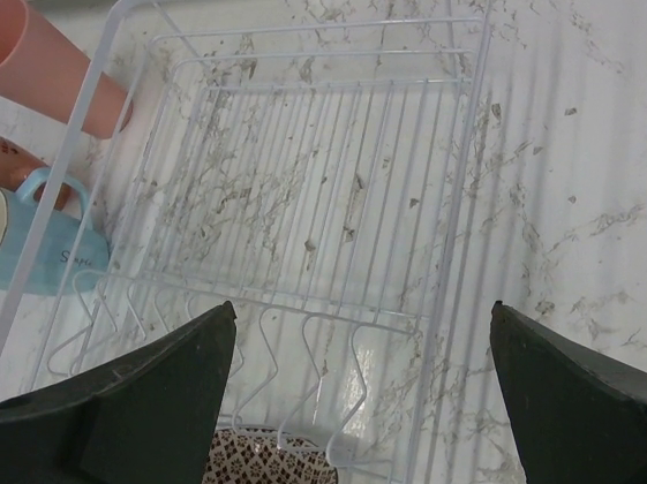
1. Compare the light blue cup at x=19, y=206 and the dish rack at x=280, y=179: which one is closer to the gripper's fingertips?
dish rack
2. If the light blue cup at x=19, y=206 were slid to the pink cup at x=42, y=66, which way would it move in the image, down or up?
up
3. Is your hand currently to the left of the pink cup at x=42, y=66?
No.
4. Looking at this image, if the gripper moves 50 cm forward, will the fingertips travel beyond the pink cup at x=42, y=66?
Yes.
